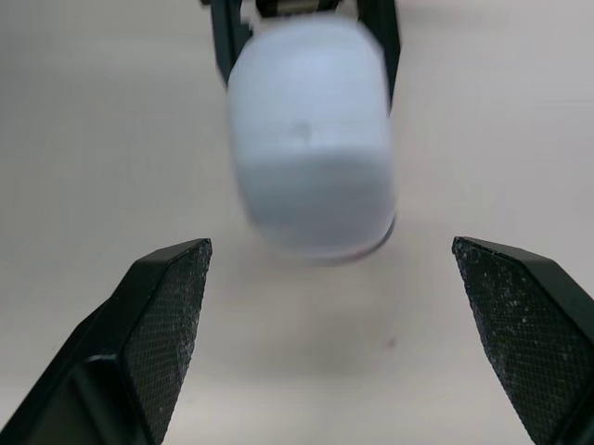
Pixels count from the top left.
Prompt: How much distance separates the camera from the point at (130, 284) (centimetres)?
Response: 6.7

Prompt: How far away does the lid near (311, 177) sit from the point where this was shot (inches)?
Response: 4.0

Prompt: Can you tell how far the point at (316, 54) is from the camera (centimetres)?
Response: 10.7

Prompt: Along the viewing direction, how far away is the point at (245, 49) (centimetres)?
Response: 12.1

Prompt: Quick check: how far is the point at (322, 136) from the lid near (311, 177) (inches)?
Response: 0.5

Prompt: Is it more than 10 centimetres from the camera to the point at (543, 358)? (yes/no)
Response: No.

